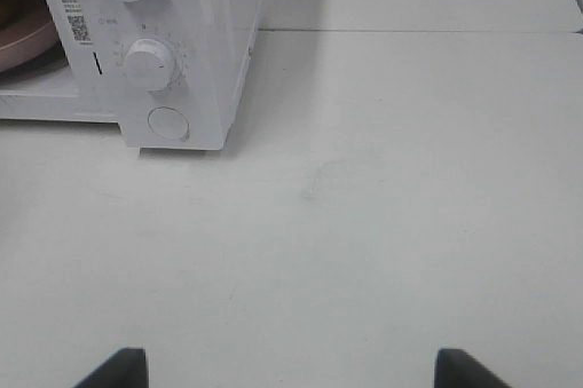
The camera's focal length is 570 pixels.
Quick check: width of the round button near (166, 120) (cm)? 3.5
what depth is the microwave near (148, 60) at
[cm] 44.4
Please tell me the depth of the round button near (166, 120) as seen from the camera. [cm] 50.6
